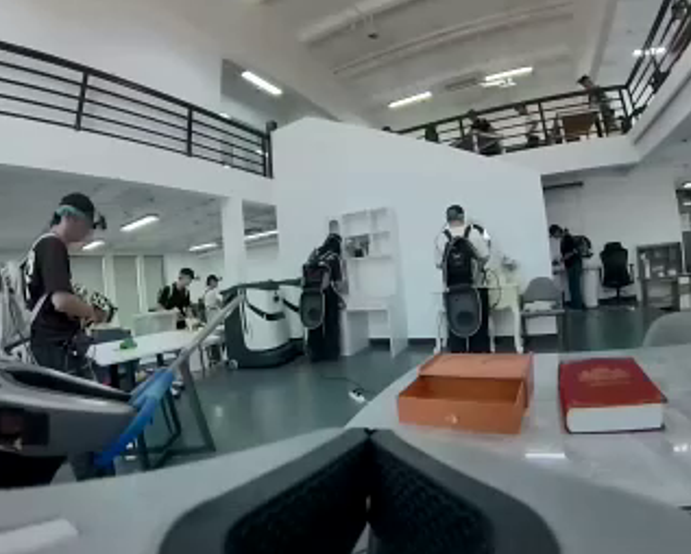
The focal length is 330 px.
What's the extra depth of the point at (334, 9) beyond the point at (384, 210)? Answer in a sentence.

Depth difference is 0.81 meters.

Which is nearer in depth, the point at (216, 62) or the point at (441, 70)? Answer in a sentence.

The nearer one is the point at (216, 62).

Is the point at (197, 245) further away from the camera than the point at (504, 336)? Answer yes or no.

Yes.

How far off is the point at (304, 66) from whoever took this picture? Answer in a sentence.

I'd estimate 5.97 meters.

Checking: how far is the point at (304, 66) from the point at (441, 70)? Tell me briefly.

Best guess: 2.80 meters.

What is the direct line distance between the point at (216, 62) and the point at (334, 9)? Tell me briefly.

Somewhere around 2.36 meters.

